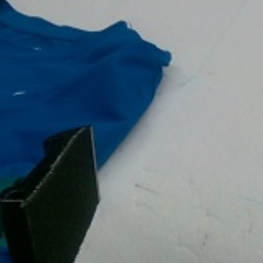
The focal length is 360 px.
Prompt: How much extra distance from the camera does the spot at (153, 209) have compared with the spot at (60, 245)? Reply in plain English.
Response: 9 cm.

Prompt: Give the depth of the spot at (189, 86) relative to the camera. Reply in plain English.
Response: Estimated at 23 cm.

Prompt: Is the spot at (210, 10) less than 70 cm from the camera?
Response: yep

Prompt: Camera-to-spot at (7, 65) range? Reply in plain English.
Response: Its depth is about 27 cm.

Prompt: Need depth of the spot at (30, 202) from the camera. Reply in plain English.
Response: Roughly 7 cm.

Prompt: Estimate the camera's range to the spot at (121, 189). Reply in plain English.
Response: The depth is 18 cm.

